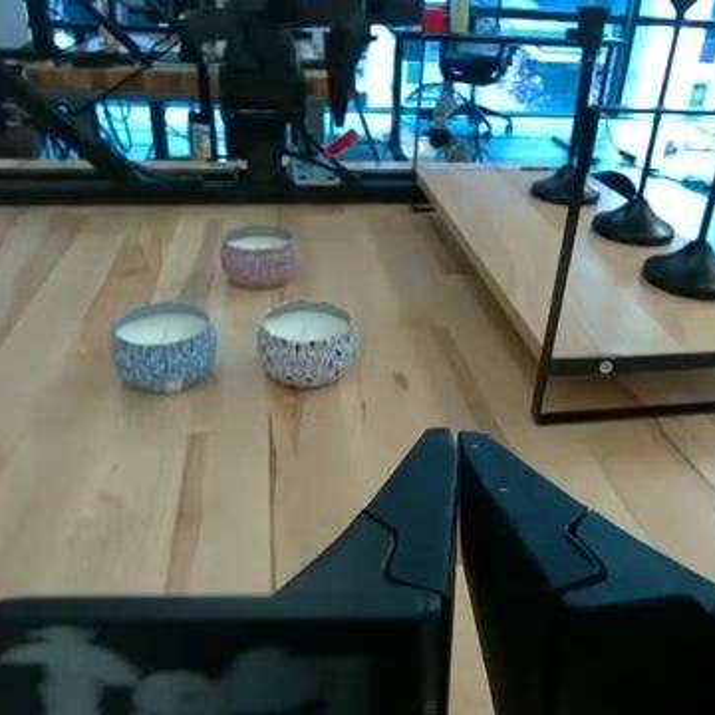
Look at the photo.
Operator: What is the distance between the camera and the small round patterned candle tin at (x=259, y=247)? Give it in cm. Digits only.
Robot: 53.0
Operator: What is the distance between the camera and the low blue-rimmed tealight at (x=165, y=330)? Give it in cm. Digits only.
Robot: 40.5
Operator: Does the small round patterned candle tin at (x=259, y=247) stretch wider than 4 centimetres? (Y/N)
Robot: Y
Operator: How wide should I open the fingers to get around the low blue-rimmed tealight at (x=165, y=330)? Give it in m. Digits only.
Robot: 0.060
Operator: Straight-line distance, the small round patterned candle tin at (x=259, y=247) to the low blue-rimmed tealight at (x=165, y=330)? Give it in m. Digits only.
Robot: 0.149
